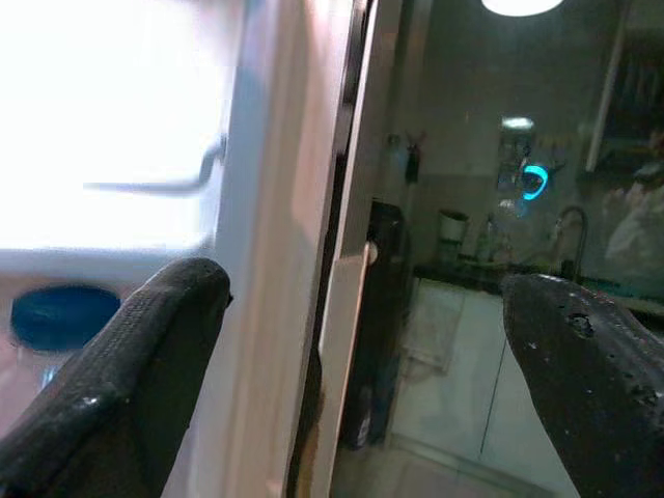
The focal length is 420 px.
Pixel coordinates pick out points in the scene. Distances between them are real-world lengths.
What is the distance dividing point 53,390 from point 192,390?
2.7 centimetres

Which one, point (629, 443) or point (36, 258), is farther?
point (36, 258)

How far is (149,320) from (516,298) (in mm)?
76

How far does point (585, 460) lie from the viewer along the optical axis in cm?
7.1

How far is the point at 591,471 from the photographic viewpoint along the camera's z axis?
7.0 centimetres

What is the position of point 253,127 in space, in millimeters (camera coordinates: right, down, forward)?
(-27, -42, 147)

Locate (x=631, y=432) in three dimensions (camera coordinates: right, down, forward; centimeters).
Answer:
(4.5, 2.8, 6.3)

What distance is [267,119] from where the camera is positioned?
0.148 meters

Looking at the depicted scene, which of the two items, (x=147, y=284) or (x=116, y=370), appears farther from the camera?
(x=147, y=284)

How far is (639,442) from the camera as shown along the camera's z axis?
61 mm

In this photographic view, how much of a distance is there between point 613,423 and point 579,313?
1.9cm

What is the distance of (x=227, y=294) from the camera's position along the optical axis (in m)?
0.102

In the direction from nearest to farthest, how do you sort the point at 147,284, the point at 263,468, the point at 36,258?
the point at 147,284, the point at 36,258, the point at 263,468

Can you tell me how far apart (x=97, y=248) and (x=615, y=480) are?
0.488ft

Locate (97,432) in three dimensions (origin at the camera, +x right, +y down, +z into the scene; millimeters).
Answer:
(-30, 24, 54)

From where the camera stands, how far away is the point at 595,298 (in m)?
0.080

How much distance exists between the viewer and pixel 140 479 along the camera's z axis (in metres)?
0.064

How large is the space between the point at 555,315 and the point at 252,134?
0.365 feet

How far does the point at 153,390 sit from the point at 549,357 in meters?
0.072

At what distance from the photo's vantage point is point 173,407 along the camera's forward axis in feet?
0.237

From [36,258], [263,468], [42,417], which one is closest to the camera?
[42,417]

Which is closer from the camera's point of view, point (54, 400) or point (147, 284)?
point (54, 400)

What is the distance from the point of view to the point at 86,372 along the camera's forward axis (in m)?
0.059
